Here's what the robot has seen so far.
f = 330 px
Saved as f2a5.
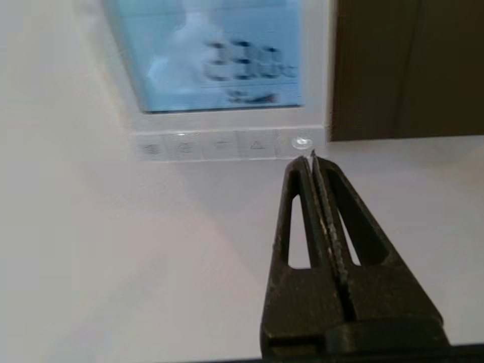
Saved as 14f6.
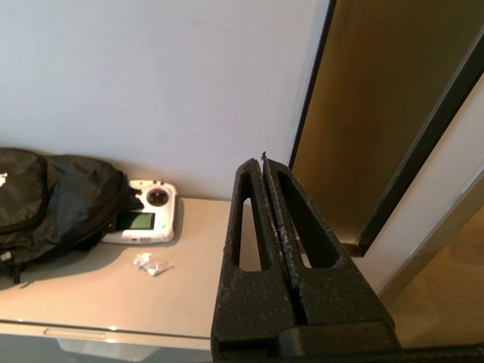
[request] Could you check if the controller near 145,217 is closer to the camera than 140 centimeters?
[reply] Yes
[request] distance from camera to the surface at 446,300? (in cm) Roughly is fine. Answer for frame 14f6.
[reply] 162
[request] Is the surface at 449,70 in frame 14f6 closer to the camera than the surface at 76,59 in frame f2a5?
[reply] No
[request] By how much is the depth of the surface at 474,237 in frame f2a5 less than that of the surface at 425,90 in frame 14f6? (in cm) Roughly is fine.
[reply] 43
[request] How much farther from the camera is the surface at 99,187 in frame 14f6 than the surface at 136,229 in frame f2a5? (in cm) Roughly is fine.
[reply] 45
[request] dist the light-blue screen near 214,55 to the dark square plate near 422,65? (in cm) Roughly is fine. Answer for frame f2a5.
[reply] 8
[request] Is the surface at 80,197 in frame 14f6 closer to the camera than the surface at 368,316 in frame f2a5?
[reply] No
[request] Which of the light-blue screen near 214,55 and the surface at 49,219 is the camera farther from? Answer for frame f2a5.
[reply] surface at 49,219
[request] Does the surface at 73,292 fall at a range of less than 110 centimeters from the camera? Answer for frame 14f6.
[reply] Yes
